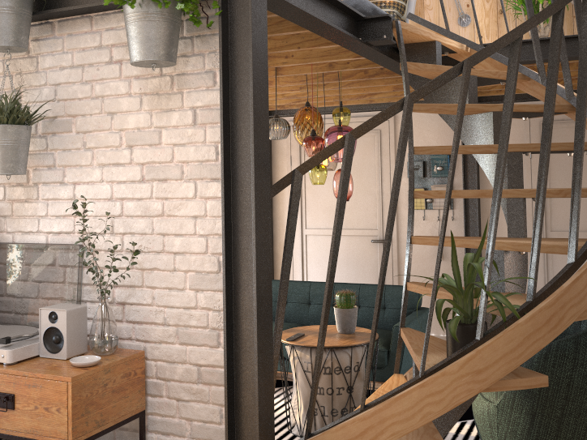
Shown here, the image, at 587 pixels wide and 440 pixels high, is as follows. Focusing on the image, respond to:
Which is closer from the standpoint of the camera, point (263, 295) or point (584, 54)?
point (263, 295)

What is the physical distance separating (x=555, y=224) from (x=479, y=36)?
9.28ft

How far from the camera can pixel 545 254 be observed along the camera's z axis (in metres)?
6.76

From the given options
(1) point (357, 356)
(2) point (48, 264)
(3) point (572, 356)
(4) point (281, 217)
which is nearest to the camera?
(2) point (48, 264)

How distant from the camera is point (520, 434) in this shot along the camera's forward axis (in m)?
3.75

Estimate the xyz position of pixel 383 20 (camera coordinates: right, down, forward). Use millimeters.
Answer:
(484, -1066, 3782)

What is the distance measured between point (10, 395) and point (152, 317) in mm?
590

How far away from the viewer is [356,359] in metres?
4.60

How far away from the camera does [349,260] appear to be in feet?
24.8

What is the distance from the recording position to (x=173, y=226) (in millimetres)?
2838

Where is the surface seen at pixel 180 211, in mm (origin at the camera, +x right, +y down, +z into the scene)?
(-446, -36, 2824)

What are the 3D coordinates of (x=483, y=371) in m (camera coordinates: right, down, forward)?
(0.68, 0.54, 2.66)

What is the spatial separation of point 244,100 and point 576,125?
135 centimetres

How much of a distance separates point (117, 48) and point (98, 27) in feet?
0.46

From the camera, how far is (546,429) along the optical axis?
3.67m

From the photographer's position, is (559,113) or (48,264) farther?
(559,113)

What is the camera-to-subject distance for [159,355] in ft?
9.49

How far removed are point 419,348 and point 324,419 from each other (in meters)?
1.59

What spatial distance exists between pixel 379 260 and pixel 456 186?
1.08 metres

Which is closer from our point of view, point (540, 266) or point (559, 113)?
point (559, 113)

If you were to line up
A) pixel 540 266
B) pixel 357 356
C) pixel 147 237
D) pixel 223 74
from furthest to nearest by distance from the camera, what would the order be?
1. pixel 540 266
2. pixel 357 356
3. pixel 147 237
4. pixel 223 74

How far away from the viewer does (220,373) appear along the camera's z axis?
2.78 metres

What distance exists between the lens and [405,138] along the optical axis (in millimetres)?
2680
